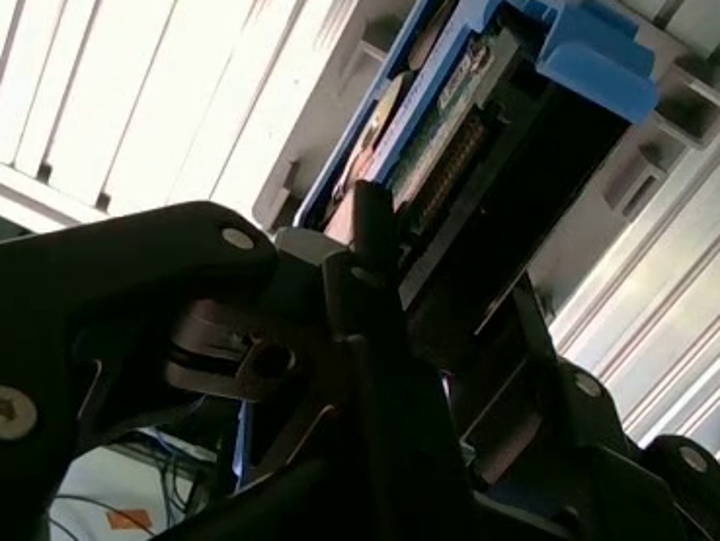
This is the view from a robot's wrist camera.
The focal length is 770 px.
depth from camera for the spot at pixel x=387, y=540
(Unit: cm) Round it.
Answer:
7cm
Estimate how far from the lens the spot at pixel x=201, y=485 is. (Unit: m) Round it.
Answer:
1.45m
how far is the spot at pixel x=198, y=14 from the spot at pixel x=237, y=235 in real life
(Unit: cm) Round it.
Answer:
37cm
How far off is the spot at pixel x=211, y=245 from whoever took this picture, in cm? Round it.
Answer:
11cm
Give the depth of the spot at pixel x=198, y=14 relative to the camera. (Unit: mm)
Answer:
444mm
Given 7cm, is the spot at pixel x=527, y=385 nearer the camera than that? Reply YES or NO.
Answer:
NO
